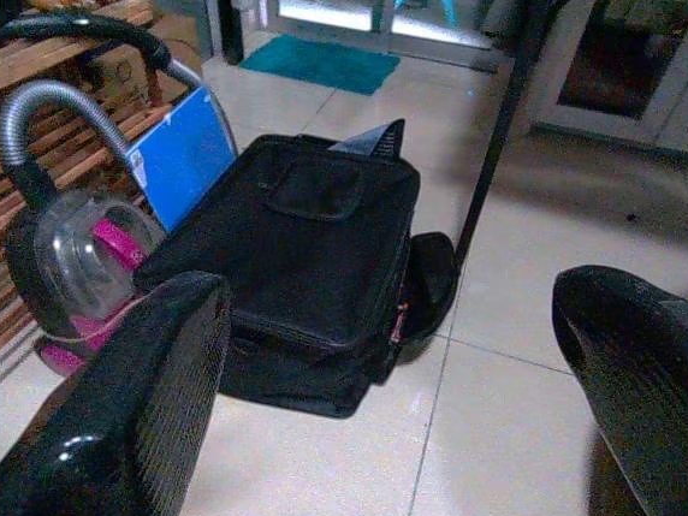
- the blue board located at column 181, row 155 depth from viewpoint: 0.922 m
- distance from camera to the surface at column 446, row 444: 0.787 m
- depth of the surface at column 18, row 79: 0.688 m
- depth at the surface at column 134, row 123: 0.929 m
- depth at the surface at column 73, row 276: 0.696 m
